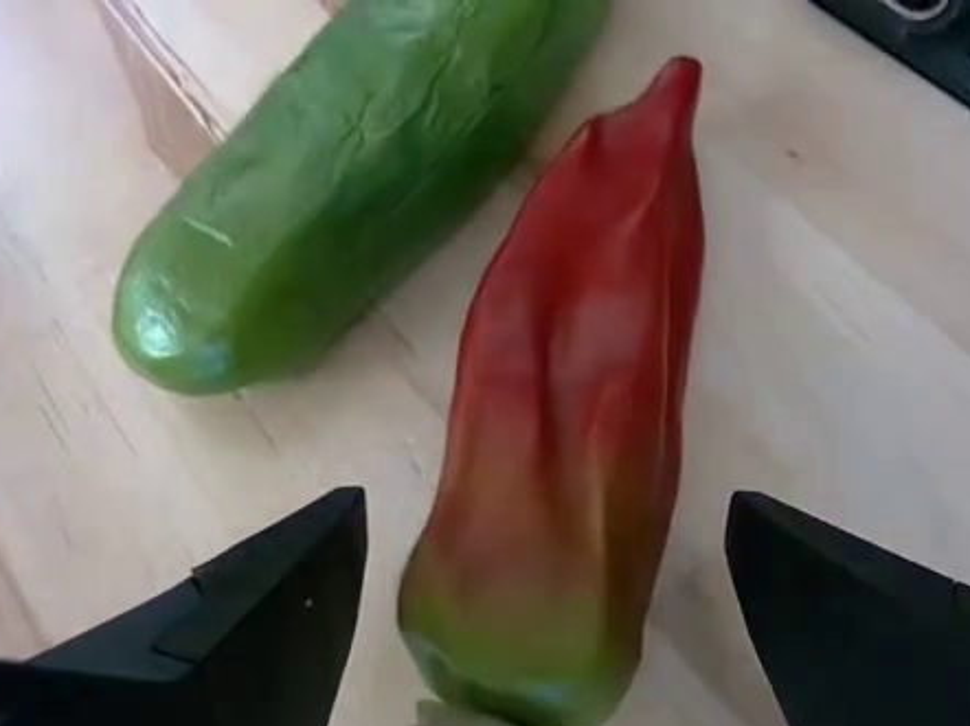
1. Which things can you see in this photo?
I can see a red and green pepper, a green cucumber, two black gripper fingers, a pale wooden surface and part of a dark object in the top right corner.
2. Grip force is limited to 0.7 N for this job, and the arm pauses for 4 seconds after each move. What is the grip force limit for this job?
The grip force limit is 0.7 N.
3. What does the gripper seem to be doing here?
It seems to be lining up to pick up the red and green pepper.
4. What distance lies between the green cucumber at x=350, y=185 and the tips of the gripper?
6.8 centimetres, roughly.
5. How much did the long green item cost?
I can't tell its price from a photo.
